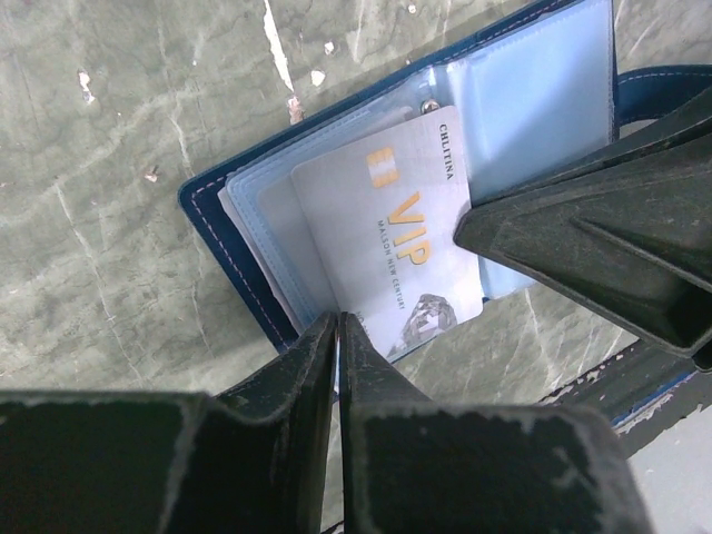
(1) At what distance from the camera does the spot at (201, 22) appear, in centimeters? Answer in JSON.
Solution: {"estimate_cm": 10.8}
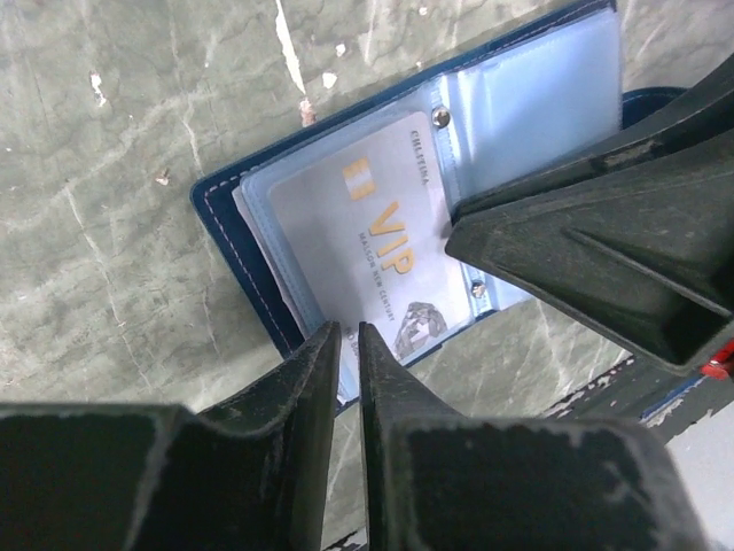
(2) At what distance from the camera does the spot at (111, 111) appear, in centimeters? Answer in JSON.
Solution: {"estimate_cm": 10.8}
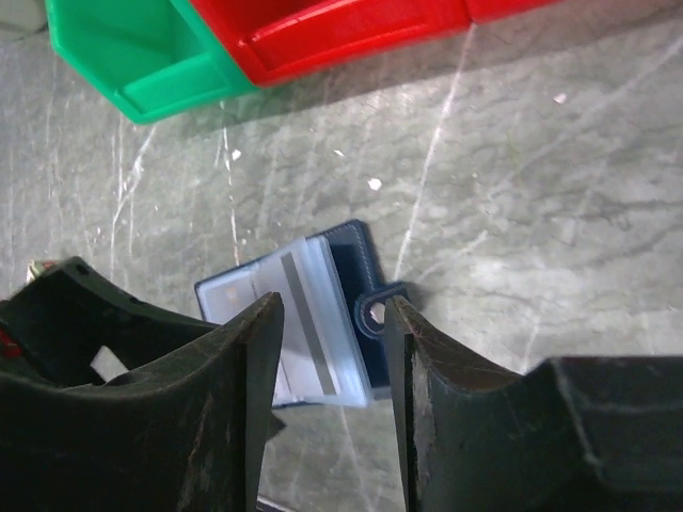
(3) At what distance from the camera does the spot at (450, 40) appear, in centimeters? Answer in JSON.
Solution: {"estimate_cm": 20.2}
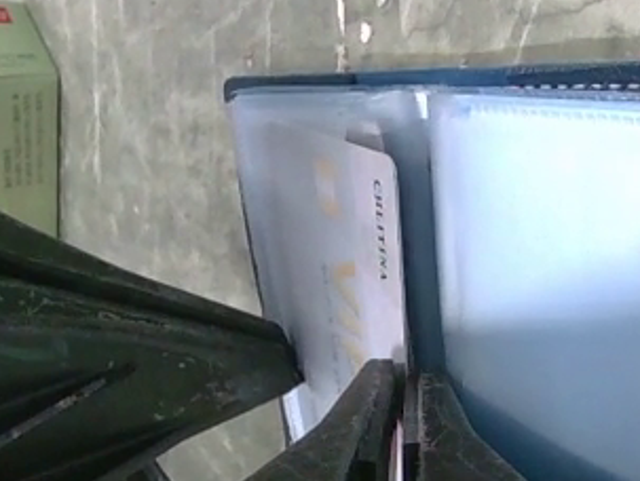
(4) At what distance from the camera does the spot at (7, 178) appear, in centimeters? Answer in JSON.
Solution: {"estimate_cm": 40.4}
